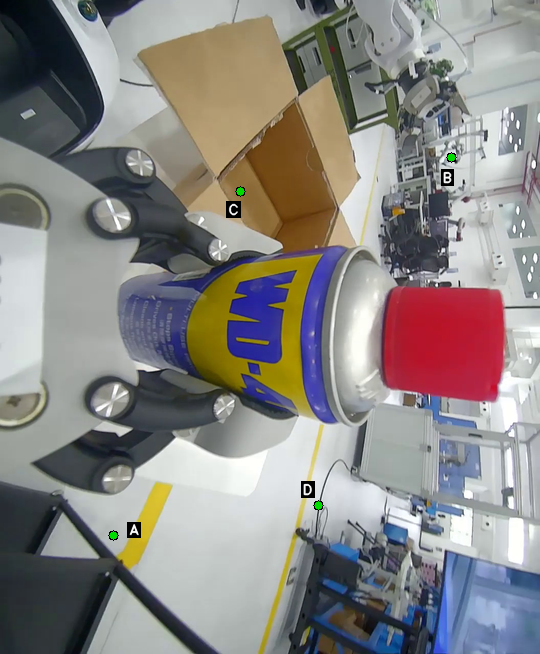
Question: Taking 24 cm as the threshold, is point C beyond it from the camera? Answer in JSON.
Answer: {"value": true}

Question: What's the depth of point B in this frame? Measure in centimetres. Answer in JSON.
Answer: {"value_cm": 491.4}

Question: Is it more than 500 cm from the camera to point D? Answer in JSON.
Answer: {"value": false}

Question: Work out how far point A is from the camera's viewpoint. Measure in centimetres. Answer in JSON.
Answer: {"value_cm": 84.0}

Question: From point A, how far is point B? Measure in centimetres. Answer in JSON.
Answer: {"value_cm": 734.1}

